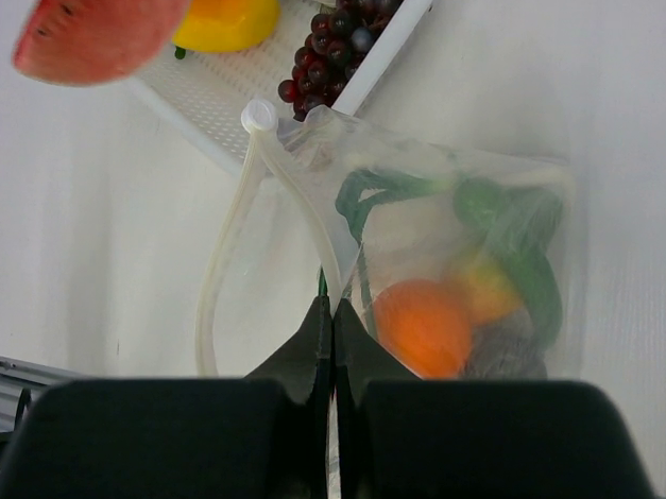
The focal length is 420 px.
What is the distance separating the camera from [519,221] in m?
0.330

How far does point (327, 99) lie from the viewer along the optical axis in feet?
1.189

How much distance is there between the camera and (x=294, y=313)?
16.51 inches

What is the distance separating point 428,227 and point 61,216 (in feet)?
1.661

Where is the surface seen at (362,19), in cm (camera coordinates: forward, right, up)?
(34.4, 2.5, 19.0)

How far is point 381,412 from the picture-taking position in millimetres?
34

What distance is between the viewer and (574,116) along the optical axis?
32.6cm

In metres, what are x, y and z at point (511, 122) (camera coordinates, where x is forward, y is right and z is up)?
(0.345, 0.149, 0.106)

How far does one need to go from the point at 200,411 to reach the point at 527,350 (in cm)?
33.6

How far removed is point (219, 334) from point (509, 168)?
0.335 m

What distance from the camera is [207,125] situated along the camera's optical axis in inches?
14.12

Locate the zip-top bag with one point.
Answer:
(345, 165)

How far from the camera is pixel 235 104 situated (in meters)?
0.443

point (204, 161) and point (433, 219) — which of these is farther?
point (204, 161)

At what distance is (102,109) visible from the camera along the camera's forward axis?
540 mm

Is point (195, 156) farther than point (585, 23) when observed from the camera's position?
Yes

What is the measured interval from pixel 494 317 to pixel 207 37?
371 millimetres

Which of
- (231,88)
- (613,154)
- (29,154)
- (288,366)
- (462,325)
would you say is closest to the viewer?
(288,366)
